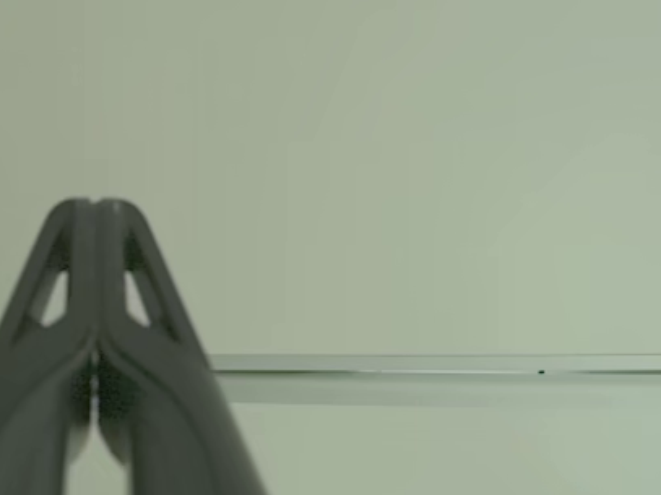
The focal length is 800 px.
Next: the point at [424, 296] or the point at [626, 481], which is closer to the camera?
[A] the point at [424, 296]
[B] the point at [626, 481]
[A]
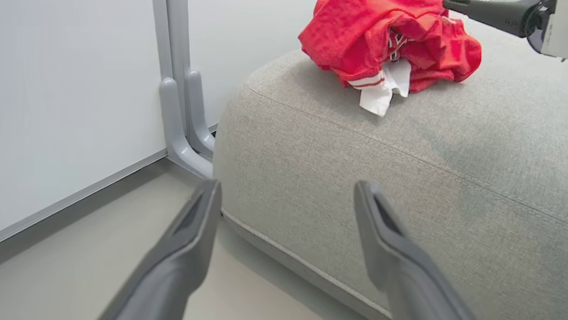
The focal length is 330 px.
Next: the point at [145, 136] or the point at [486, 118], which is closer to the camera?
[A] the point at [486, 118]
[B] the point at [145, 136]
[A]
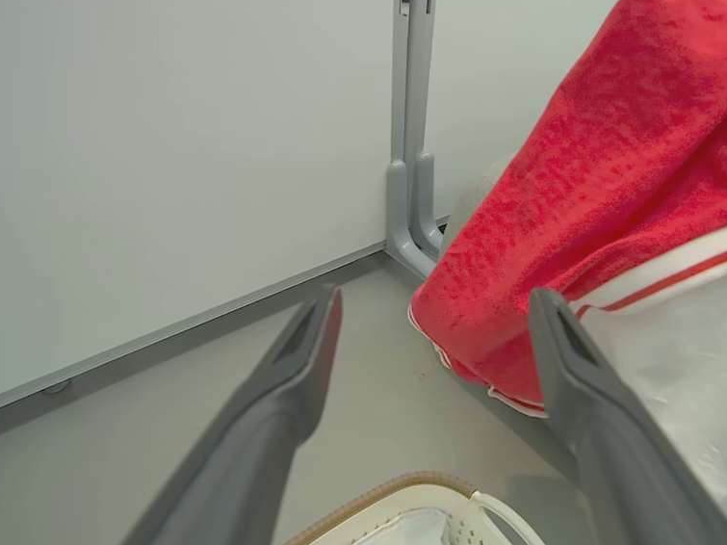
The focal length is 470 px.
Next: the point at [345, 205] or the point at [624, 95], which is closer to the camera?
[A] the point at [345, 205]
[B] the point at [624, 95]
[B]
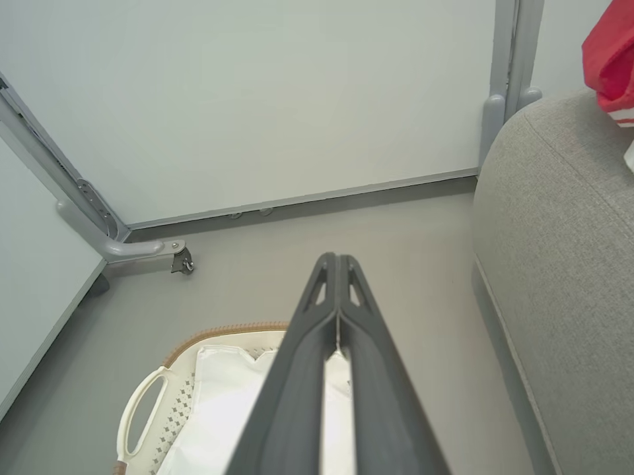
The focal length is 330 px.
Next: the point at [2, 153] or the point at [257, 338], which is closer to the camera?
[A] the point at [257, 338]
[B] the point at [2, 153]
[A]
